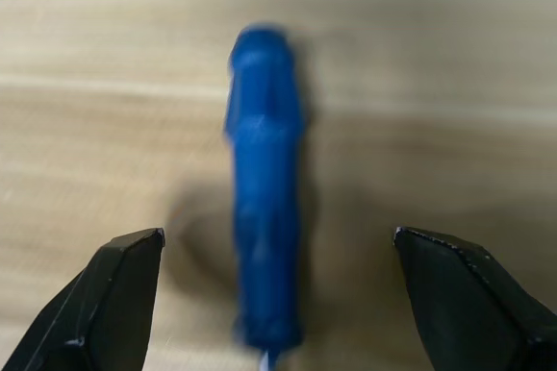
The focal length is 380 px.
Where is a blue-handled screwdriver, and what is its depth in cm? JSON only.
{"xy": [265, 124], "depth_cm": 9.9}
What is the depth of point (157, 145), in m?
0.122
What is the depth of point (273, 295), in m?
0.095
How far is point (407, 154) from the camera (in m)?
0.112
